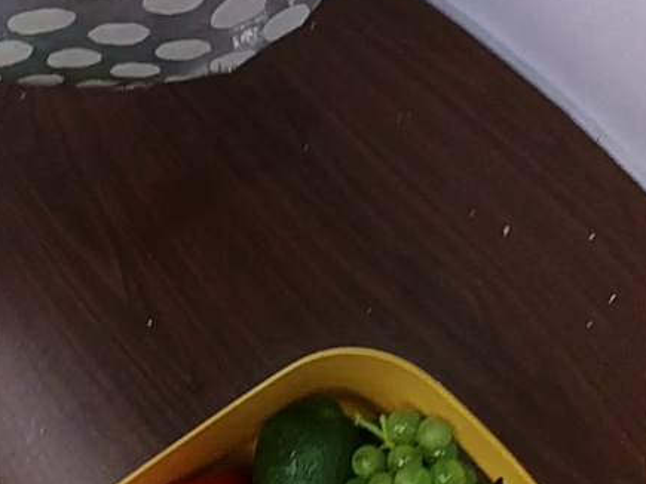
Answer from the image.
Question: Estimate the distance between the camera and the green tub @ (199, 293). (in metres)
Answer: green tub not found

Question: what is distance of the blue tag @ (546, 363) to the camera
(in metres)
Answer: no blue tag visible

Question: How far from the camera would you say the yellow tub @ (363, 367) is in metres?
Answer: 0.253

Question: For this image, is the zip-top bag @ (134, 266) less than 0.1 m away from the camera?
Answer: not in frame

